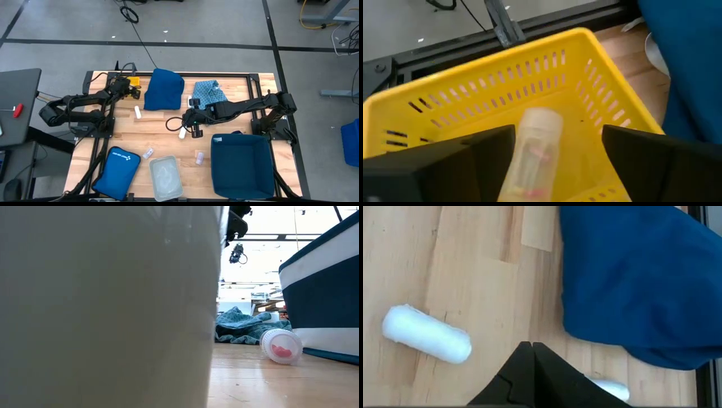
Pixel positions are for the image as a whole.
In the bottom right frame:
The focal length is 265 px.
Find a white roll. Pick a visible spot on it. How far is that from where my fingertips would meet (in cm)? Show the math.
Where the fingertips would meet: pixel (535, 350), depth ≈ 10.9 cm
White roll: pixel (427, 335), depth ≈ 22.7 cm
Ahead = object depth − fingertip depth = 22.7 − 10.9 = 11.8 cm
Right of the fingertips ≈ -8.1 cm
Down from the fingertips ≈ 0.6 cm
Straight-line distance = √(ahead² + right² + down²) = √(11.8² + (-8.1)² + 0.6²) = 14.3 cm
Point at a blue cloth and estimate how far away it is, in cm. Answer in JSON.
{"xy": [651, 281], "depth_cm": 28.8}
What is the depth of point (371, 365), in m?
0.228
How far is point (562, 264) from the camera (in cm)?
31.9
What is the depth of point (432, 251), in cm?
26.3
